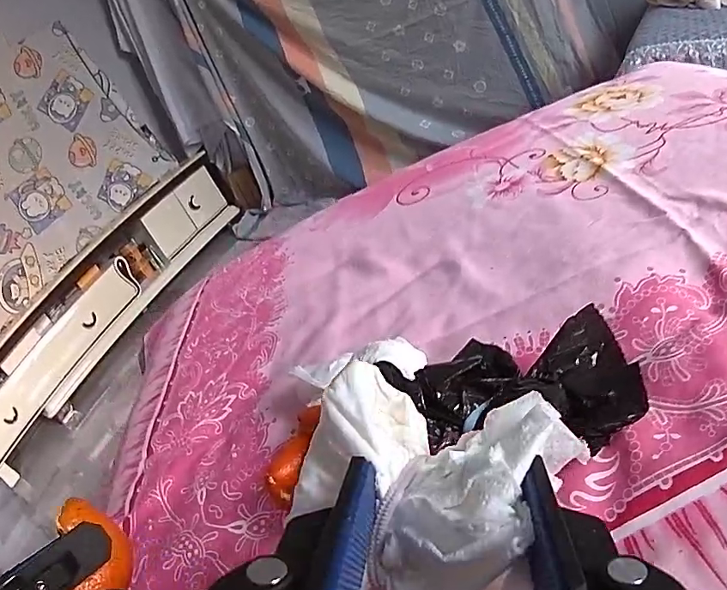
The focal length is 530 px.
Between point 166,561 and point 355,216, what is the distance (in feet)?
1.259

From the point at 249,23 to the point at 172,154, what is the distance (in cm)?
96.2

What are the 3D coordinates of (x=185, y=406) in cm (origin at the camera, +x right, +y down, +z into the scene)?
(-14.6, 8.7, 40.6)

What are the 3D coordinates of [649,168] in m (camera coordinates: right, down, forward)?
(0.217, -0.103, 0.358)

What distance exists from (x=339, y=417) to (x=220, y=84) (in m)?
2.507

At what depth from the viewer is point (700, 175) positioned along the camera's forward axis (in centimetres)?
31.8

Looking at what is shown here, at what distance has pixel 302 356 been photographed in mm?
378

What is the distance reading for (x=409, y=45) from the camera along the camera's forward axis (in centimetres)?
175.0

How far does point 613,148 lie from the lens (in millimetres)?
409

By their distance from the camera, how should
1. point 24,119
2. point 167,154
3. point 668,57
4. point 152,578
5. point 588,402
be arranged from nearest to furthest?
1. point 588,402
2. point 152,578
3. point 668,57
4. point 24,119
5. point 167,154

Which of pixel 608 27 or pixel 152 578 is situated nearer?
pixel 152 578

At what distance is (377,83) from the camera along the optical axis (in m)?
1.918

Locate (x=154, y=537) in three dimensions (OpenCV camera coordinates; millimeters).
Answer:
(-140, 150, 295)

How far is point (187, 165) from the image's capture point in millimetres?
2626

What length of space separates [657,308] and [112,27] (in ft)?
10.163

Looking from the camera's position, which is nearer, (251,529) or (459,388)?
(459,388)

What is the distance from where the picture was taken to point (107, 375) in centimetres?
222.5

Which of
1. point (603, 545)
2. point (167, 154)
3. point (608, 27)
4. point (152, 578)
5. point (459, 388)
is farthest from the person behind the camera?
point (167, 154)

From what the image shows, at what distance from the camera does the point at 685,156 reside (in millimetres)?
348

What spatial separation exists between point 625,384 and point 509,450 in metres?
0.124

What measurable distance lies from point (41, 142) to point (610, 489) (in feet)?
8.891

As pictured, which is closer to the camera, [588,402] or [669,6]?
[588,402]

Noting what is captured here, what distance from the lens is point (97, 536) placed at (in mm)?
182
